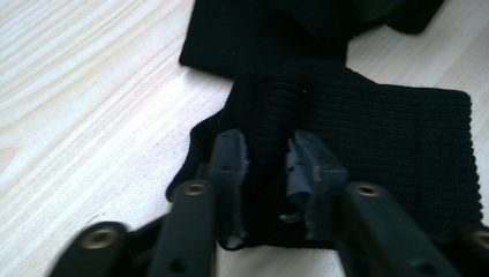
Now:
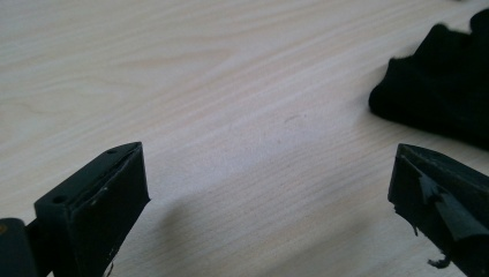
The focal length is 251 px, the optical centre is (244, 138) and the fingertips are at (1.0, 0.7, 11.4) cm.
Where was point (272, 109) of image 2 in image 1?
[68, 216]
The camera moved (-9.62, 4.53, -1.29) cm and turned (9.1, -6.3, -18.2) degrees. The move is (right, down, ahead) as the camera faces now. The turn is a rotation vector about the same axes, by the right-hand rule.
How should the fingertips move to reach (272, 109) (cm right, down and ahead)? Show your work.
Match in image 1: (68, 216)
Lens distortion: small
Corrected for the turn = (68, 216) rotated by (-9.1, 6.3, 18.2) degrees = (79, 199)
Shift in x = 79 - 272 = -193 px
Pixels from centre = 79 - 244 = -165 px
Depth = (focal length · move right - pixels from centre · move ahead) / shift = (251 · (-9.62) - (-165) · (-1.29)) / (-193) = (-2414.62 - 212.85) / (-193) = -2627.47 / (-193) = 13.6 cm
Right of the camera = (x - centre x) · depth / focal length = (272 - 244) · 13.6 / 251 = 1.5 cm
Down from the camera = (y - centre y) · depth / focal length = (109 - 138) · 13.6 / 251 = -1.6 cm
From the fingertips = (right, down, depth) - fingertips = (1.5, -1.6, 13.6) - (1.0, 0.7, 11.4) = (0.5, -2.3, 2.2) cm
Between the fingers? no
